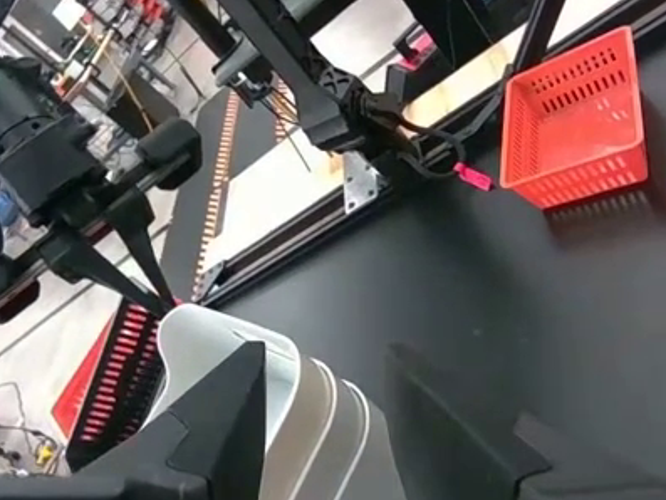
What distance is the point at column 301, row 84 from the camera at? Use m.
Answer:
0.595 m
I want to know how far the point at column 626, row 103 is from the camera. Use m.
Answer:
0.532 m
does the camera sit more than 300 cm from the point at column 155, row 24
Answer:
yep
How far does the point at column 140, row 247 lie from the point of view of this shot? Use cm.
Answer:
35.6 cm
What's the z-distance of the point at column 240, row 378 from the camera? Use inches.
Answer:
3.3 in
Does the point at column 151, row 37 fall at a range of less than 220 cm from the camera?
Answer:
nope
